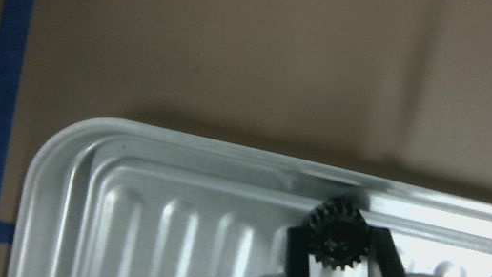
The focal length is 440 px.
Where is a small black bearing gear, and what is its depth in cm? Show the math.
Position in the image: (338, 235)
Edge pixels: (319, 207), (354, 263)
Span in the image = sqrt((354 - 319)^2 + (263 - 207)^2) = 66 px
Physical span: about 2.2 cm
Depth = focal length * physical span / span in the image = 440 * 2.2 / 66 = 14.7 cm
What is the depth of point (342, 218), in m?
0.152
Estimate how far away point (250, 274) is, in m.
0.161
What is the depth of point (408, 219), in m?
0.159
